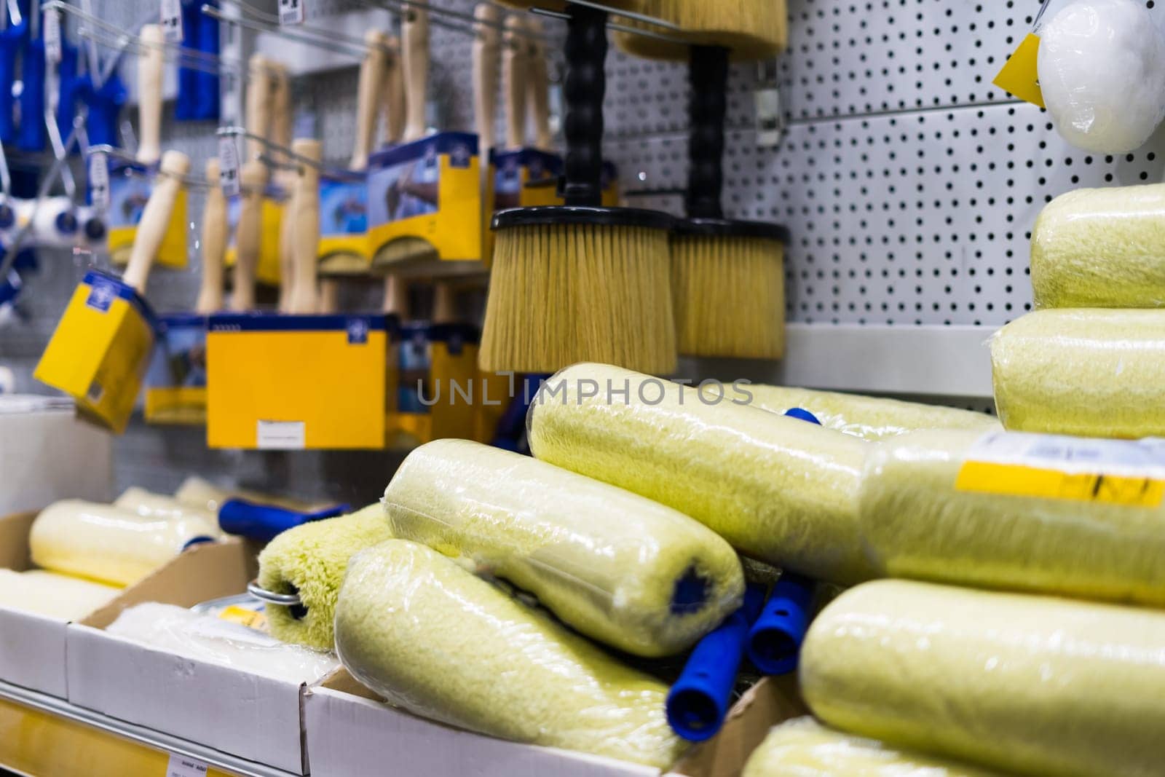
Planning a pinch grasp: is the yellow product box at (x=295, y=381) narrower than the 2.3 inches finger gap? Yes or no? No
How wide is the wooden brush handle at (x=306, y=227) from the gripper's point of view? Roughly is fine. roughly 1 inch
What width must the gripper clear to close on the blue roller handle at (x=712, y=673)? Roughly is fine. Around 1 inch, I'd say.
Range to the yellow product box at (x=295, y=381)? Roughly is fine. Close to 47 inches.
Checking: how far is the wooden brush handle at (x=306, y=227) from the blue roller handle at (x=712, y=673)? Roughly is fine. Looks like 28 inches.
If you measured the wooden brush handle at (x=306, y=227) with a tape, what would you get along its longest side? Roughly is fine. 6 inches, roughly.
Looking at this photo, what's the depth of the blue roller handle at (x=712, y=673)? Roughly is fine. The depth is 28 inches.
